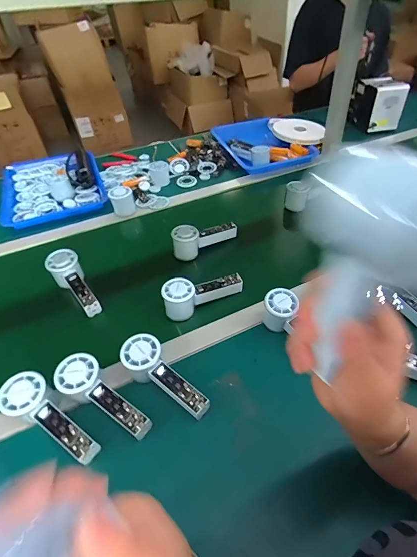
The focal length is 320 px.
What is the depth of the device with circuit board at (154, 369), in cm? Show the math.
Opposite edges: (129, 337), (198, 420)
Physical size ≈ 16.2 cm
Size in pixels = √((198 - 129)² + (420 - 337)²) = 108 px
Depth = focal length × physical size / size in pixels = 320 × 16.2 / 108 = 48.0 cm
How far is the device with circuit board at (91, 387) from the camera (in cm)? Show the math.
Opposite edges: (57, 366), (152, 424)
Physical size ≈ 15.9 cm
Size in pixels = √((152 - 57)² + (424 - 366)²) = 111 px
Depth = focal length × physical size / size in pixels = 320 × 15.9 / 111 = 45.8 cm
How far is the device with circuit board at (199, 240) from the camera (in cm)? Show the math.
Opposite edges: (171, 237), (237, 234)
Physical size ≈ 14.7 cm
Size in pixels = √((237 - 171)² + (237 - 234)²) = 66 px
Depth = focal length × physical size / size in pixels = 320 × 14.7 / 66 = 71.3 cm
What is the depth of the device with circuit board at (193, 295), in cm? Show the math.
Opposite edges: (163, 302), (243, 282)
Physical size ≈ 15.4 cm
Size in pixels = √((243 - 163)² + (302 - 282)²) = 82 px
Depth = focal length × physical size / size in pixels = 320 × 15.4 / 82 = 60.1 cm
